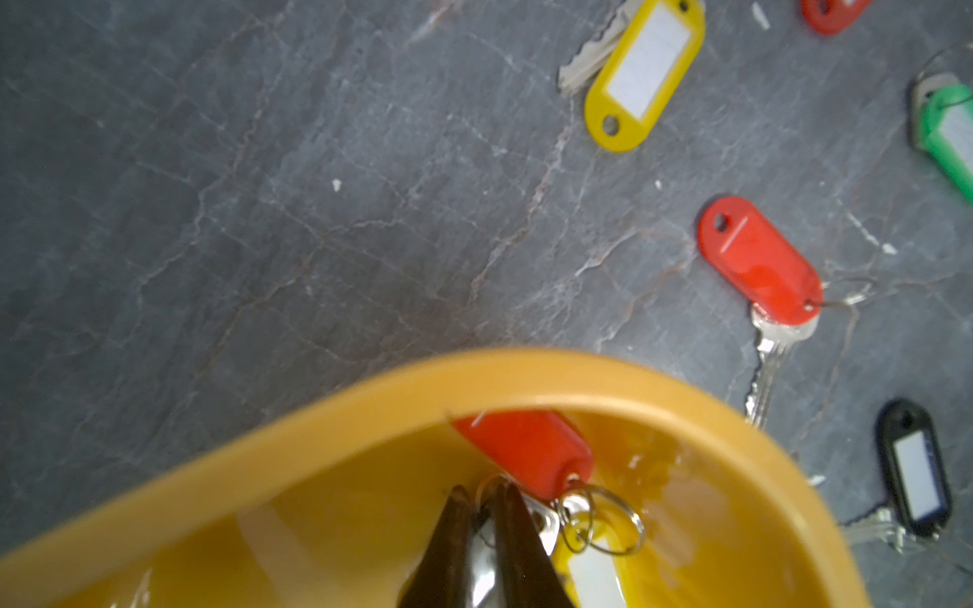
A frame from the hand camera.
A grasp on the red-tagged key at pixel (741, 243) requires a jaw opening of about 2 cm.
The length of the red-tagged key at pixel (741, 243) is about 5 cm.
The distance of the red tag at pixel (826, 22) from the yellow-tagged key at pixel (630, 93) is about 8 cm.
